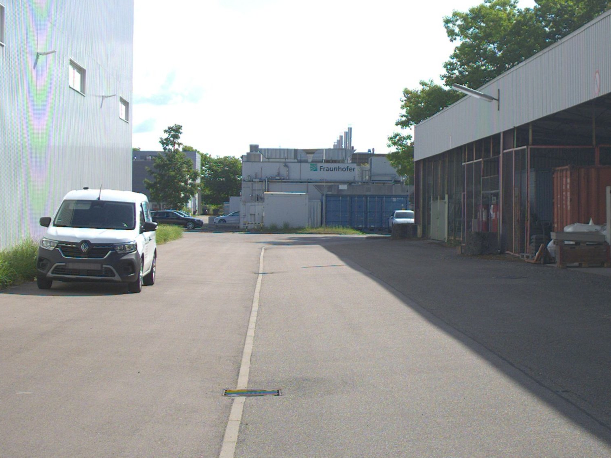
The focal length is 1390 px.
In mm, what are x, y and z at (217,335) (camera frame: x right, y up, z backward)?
(-1090, -1305, -17214)

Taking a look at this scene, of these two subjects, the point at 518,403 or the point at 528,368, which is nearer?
the point at 518,403

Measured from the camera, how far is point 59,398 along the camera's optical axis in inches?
445

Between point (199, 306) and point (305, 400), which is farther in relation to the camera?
point (199, 306)

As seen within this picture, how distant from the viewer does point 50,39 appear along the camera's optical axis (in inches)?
1646

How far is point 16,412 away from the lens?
10.4 meters

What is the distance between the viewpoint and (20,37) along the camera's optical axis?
1458 inches

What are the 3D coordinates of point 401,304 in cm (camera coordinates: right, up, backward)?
(150, -117, -2188)

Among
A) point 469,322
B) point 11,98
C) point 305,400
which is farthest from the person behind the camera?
point 11,98

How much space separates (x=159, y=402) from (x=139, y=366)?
246 cm

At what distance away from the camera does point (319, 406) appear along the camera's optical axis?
440 inches

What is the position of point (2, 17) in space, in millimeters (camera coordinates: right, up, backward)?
(-7694, 5333, -35196)

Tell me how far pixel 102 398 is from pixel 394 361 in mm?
3827

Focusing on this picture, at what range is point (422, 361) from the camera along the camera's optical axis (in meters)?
14.0

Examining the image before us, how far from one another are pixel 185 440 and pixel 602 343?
23.9 ft

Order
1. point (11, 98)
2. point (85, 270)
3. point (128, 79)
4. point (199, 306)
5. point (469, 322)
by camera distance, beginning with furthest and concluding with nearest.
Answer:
point (128, 79)
point (11, 98)
point (85, 270)
point (199, 306)
point (469, 322)

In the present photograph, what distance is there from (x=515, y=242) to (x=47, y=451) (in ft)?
118

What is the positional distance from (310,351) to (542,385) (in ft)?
13.3

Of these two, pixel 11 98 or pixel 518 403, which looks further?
pixel 11 98

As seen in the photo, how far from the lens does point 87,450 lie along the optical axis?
349 inches

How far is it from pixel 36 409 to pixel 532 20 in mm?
68447

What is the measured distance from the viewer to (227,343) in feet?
53.4

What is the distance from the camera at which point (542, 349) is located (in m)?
14.8
